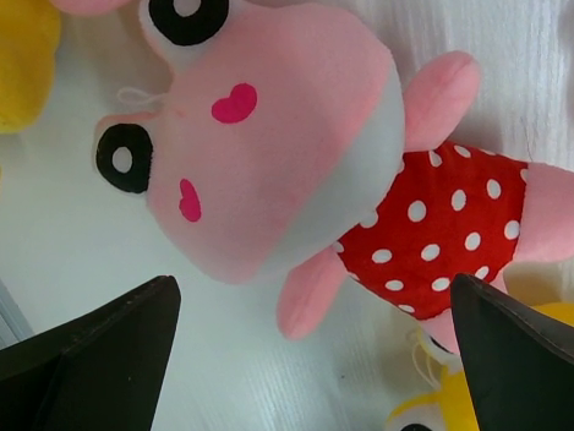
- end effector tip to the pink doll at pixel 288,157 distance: 0.045m.
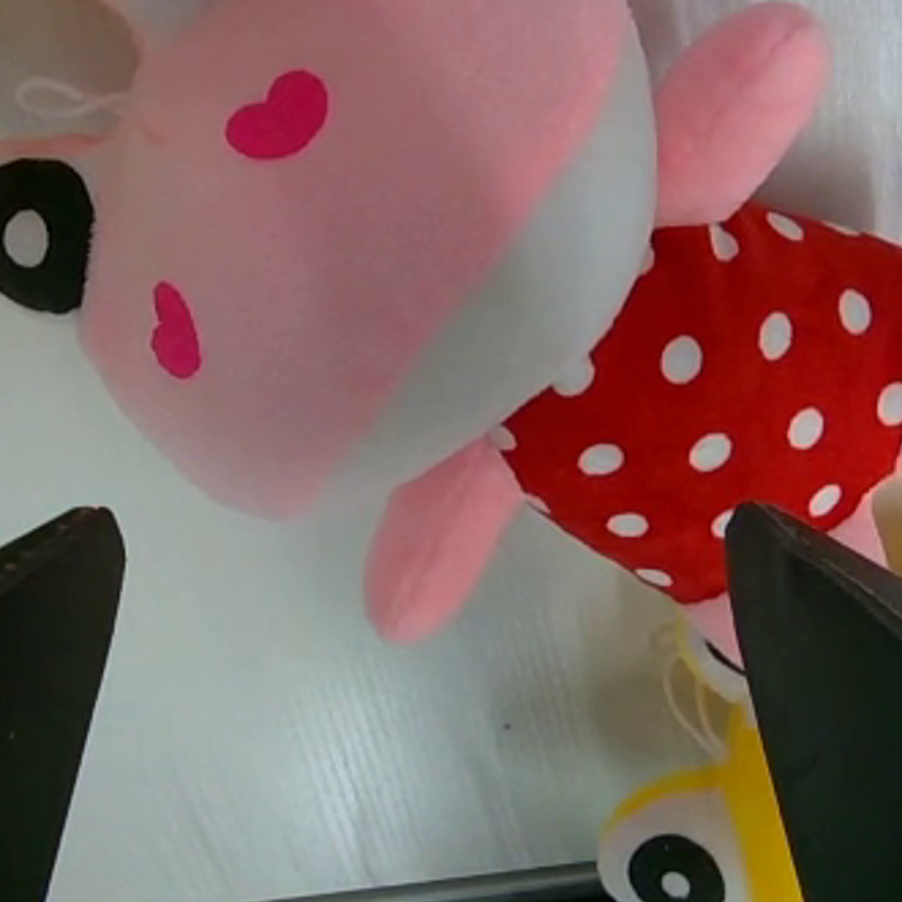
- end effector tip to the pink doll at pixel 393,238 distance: 0.045m.
